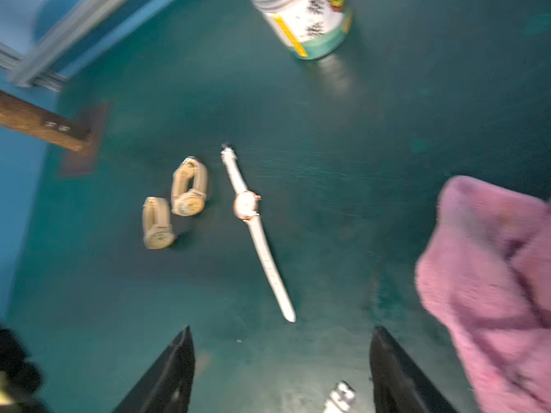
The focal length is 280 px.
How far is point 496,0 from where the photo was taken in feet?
0.74

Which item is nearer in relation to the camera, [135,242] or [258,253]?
[258,253]

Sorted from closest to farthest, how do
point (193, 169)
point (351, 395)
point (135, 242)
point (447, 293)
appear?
point (447, 293), point (351, 395), point (193, 169), point (135, 242)

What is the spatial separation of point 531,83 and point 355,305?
0.21 meters

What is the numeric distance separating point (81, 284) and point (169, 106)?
1.024 ft

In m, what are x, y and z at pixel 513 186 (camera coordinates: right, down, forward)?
(0.171, -0.013, 0.198)

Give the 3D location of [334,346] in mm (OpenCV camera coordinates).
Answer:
(49, 109, 237)

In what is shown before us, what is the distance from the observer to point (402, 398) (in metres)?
0.08

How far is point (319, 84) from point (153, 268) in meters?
0.31

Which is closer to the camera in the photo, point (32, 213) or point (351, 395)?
point (351, 395)

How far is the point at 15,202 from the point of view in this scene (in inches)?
25.00

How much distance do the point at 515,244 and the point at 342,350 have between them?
144 mm

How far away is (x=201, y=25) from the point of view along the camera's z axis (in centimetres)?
45.4

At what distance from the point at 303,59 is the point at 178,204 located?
21.9 centimetres

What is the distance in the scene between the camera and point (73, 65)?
0.69 meters

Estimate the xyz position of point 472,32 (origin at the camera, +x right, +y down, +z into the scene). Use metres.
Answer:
(0.170, -0.141, 0.232)

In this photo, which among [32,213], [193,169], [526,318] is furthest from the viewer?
[32,213]

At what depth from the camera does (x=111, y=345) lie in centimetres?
38.9

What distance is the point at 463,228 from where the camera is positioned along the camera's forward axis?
18.4 centimetres

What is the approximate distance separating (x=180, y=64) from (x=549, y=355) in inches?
20.63

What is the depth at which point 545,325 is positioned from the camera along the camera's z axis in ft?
0.47

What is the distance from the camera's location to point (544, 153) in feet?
0.63

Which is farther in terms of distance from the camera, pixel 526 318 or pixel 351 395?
pixel 351 395
